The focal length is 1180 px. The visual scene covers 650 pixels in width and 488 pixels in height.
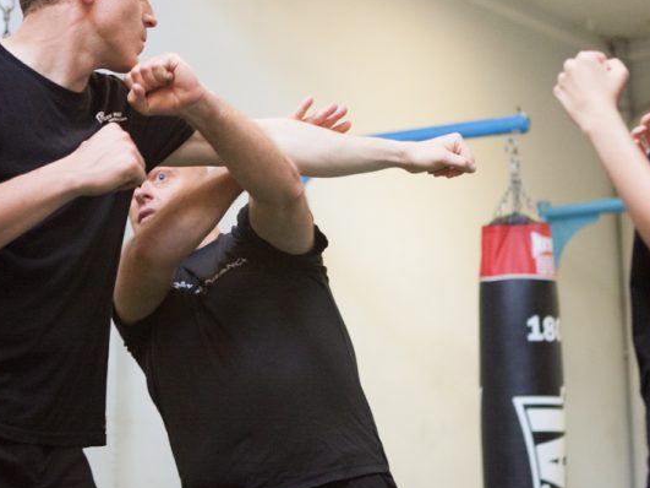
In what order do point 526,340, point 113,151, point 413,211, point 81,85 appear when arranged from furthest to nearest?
point 413,211
point 526,340
point 81,85
point 113,151

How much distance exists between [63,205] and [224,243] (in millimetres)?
607

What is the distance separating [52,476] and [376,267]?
3.46 meters

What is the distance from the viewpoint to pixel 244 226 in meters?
2.47

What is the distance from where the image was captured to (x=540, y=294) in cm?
447

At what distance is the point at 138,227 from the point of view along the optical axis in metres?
2.63

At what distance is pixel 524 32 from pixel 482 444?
9.94 ft

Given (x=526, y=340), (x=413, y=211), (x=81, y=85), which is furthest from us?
(x=413, y=211)

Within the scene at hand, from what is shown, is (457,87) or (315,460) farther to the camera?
(457,87)

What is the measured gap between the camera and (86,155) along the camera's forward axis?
1.84m

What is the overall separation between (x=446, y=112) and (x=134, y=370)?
2.47 meters

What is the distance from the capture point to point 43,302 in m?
1.98

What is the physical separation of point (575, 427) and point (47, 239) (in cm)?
507

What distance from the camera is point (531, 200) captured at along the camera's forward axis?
6.55 m

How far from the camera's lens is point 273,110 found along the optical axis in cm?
494

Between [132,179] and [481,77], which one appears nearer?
[132,179]

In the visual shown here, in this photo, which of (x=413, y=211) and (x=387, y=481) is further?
(x=413, y=211)

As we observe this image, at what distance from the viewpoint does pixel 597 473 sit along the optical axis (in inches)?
266

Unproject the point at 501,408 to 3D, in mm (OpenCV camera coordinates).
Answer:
(648, 605, 4395)

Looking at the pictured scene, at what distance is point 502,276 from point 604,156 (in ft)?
9.63

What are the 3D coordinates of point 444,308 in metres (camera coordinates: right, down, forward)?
(0.59, 0.31, 5.84)

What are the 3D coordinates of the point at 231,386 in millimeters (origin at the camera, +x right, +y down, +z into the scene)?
(-187, 286, 2384)

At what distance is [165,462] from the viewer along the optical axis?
14.3 ft
